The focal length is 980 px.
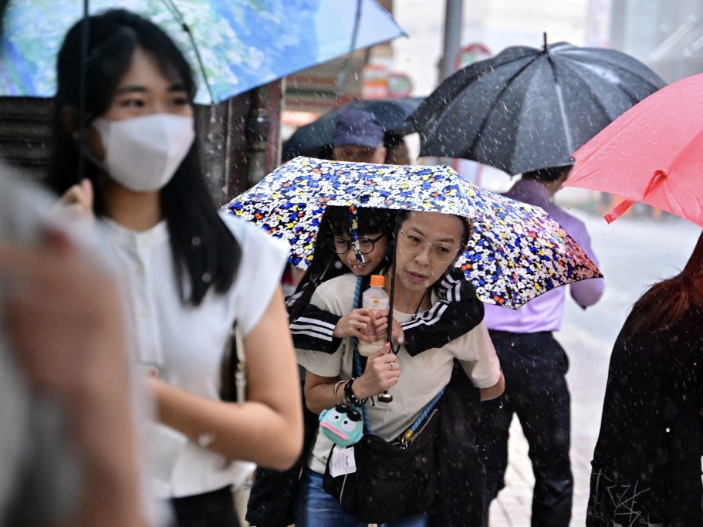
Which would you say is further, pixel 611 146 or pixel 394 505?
pixel 611 146

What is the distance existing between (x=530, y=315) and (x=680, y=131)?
5.13ft

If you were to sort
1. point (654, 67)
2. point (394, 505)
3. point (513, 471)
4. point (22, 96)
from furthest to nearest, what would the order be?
point (654, 67) → point (513, 471) → point (394, 505) → point (22, 96)

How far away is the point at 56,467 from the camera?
97 cm

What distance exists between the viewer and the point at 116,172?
189cm

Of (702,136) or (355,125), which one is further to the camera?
(355,125)

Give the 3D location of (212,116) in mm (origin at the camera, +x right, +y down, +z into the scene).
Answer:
(-904, -960, 6378)

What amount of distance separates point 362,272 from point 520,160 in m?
1.74

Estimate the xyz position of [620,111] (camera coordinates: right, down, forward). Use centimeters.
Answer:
(141, -80, 510)

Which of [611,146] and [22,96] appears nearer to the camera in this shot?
[22,96]

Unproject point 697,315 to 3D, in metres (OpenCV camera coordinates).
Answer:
(1.23, 0.19, 3.46)

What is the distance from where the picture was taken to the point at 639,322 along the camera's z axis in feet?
11.8

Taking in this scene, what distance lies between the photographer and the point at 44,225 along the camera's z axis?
1.01 metres

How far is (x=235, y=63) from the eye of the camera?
335 centimetres

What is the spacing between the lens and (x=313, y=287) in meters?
3.62

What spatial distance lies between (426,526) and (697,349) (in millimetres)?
1143

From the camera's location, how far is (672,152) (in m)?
3.67

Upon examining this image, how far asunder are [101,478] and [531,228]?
301 centimetres

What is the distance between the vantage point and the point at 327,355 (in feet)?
11.3

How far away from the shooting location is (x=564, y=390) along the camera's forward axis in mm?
5085

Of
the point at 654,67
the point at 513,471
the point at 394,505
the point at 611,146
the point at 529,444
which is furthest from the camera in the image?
the point at 654,67

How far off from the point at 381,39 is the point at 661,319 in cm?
188

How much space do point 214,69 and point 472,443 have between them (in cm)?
157
